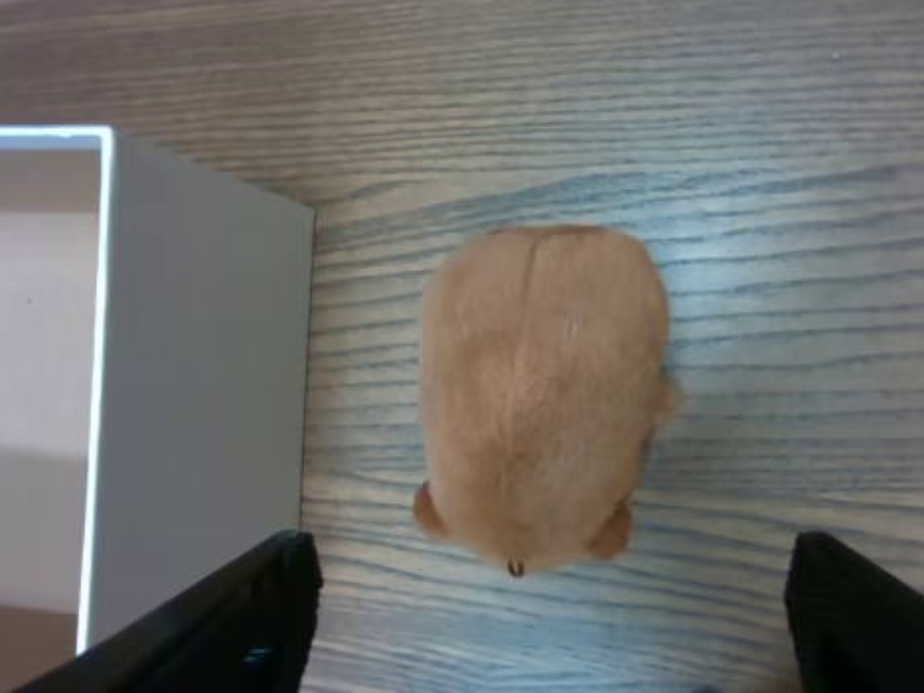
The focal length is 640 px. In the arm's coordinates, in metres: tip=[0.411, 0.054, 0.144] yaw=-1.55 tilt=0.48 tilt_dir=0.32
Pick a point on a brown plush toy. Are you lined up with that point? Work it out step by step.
Brown plush toy: at (545, 389)
Going straight down, the gripper lands at: (588, 475)
Gap right in the image ~ -0.011 m
Gap up in the image ~ 0.023 m
Image right, in the arm's axes = (cos(yaw), sin(yaw)) = (cos(-1.55), sin(-1.55)) = (0.021, -1.000)
Image up, in the arm's axes = (-sin(yaw), cos(yaw)) = (1.000, 0.021)
Move = gap right * image right + gap up * image up = -0.011 * (0.021, -1.000) + 0.023 * (1.000, 0.021) = (0.023, 0.011) m
Goal = tip + move = (0.411, 0.054) + (0.023, 0.011) = (0.434, 0.065) m
Distance to move = sqrt(0.023**2 + 0.011**2) = 0.025 m
Lined up (within 0.02 m)? 0.025 >= 0.02, so no
